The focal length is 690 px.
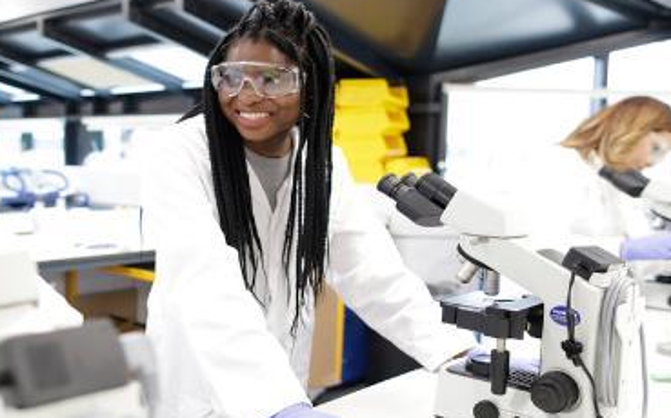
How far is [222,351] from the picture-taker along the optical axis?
3.78ft

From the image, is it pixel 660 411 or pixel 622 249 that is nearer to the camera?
pixel 660 411

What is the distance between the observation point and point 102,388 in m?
0.48

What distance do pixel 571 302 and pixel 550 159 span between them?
1771 millimetres

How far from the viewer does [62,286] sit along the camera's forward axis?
9.38ft

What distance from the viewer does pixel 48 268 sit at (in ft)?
8.14

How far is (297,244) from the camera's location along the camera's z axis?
1496 mm

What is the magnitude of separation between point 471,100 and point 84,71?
3.45 metres

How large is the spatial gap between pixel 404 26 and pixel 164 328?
105 inches

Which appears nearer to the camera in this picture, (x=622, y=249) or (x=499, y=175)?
(x=622, y=249)

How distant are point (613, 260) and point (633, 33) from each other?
370cm

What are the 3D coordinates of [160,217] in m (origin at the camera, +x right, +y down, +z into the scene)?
(-0.34, 0.02, 1.29)

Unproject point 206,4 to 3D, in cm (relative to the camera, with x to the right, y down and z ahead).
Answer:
(-78, -123, 411)

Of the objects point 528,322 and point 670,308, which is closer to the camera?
point 528,322

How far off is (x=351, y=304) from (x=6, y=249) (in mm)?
1140

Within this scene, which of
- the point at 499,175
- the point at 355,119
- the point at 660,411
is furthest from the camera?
the point at 355,119

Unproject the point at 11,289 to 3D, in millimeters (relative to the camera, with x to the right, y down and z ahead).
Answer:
(-266, 67, 541)

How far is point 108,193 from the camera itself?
440 cm

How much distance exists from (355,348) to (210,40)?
92.0 inches

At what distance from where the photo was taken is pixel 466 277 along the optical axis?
3.96 ft

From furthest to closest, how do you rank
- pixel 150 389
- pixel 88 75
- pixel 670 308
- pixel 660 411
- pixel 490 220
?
pixel 88 75 > pixel 670 308 > pixel 660 411 > pixel 490 220 > pixel 150 389

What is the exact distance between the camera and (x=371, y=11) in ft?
11.8

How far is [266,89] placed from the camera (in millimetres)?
1353
